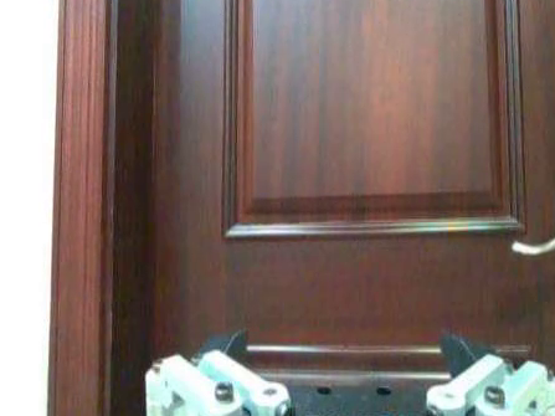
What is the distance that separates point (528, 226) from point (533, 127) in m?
0.112

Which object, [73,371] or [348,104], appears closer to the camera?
[73,371]

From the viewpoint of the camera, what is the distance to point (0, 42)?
2.122 feet

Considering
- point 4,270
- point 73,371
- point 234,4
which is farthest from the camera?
point 234,4

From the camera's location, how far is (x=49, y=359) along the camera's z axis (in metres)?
0.568

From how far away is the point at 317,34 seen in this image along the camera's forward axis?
64.4 centimetres

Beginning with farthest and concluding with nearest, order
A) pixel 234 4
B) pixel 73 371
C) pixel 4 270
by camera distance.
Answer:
pixel 234 4 → pixel 4 270 → pixel 73 371

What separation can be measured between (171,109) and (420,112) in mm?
400

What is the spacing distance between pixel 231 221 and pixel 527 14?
20.29 inches

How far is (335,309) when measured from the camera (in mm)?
609

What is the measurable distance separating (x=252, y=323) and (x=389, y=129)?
1.012ft

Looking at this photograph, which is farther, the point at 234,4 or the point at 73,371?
the point at 234,4

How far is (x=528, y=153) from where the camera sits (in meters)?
0.559

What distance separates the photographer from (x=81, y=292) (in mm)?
568

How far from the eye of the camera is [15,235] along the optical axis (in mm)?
614

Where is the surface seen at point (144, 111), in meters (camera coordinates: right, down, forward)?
(-0.205, -0.114, 0.658)

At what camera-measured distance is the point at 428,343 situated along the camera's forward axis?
0.574 metres

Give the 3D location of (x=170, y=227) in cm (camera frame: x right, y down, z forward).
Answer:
(-16.9, 2.4, 67.3)

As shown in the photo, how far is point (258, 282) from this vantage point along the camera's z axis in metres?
0.638

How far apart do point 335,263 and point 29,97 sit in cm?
48.5

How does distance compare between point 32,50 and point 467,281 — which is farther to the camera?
point 32,50

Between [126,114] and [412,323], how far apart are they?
48.1 centimetres

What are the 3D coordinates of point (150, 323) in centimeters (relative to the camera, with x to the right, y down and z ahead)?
(-19.5, 13.6, 65.7)
